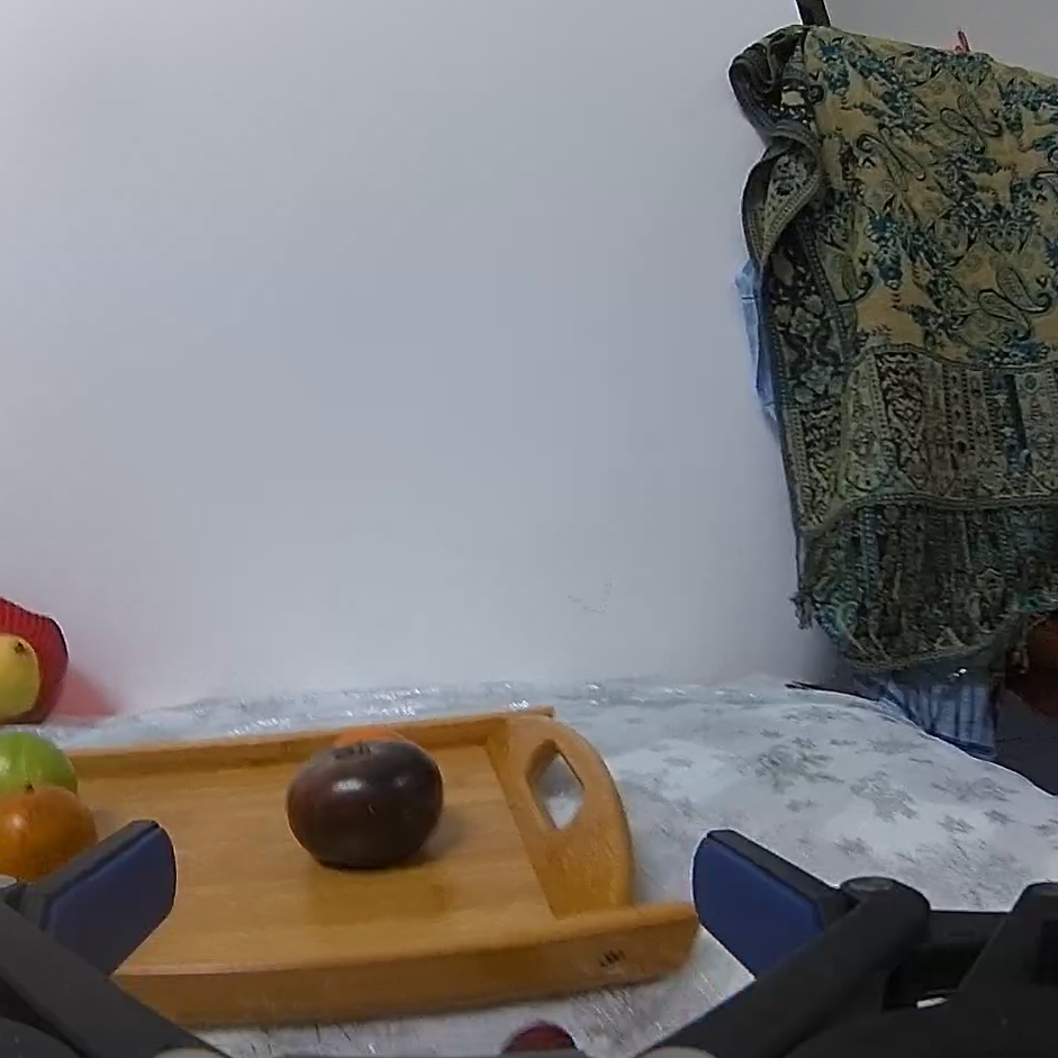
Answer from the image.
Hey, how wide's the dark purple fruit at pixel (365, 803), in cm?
approx. 6.5 centimetres
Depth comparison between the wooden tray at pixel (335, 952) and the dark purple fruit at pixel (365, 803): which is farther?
the dark purple fruit
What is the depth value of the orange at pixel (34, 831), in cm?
approx. 30.7 centimetres
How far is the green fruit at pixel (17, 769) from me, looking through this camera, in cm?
approx. 35.3 centimetres
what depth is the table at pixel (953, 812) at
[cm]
approx. 34.9 centimetres
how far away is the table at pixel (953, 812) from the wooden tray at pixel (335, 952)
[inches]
approx. 12.0 inches
